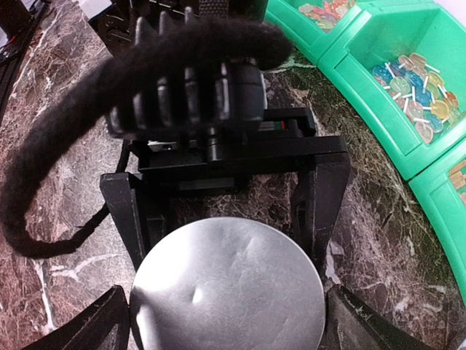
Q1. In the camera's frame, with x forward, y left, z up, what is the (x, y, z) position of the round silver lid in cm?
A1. (9.2, 0.0, -4.2)

